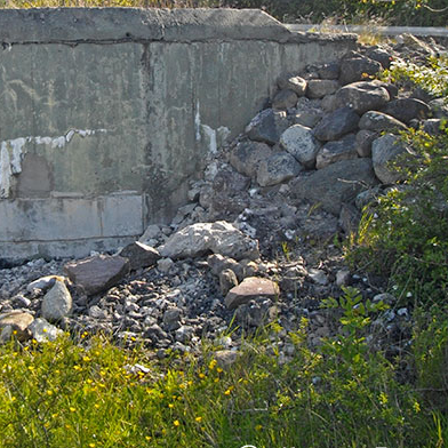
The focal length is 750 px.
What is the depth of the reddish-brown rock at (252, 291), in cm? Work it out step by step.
Endpoints: (224, 297), (278, 285)
Physical span ≈ 32.4 cm
Span in the image = √((278 - 224)² + (297 - 285)²) = 55 px
Distance from the camera = focal length × physical span / span in the image = 750 × 32.4 / 55 = 441.8 cm
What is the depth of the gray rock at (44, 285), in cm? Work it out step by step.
Endpoints: (28, 290), (62, 276)
Physical span ≈ 25.3 cm
Span in the image = √((62 - 28)² + (290 - 276)²) = 37 px
Distance from the camera = focal length × physical span / span in the image = 750 × 25.3 / 37 = 512.8 cm
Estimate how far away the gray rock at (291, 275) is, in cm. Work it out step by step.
Endpoints: (293, 262), (293, 292)
Physical span ≈ 18.4 cm
Span in the image = 292 - 262 = 30 px
Distance from the camera = focal length × physical span / span in the image = 750 × 18.4 / 30 = 460.0 cm
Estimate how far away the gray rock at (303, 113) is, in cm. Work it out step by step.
Endpoints: (288, 114), (324, 114)
Physical span ≈ 28.8 cm
Span in the image = 324 - 288 = 36 px
Distance from the camera = focal length × physical span / span in the image = 750 × 28.8 / 36 = 600.0 cm
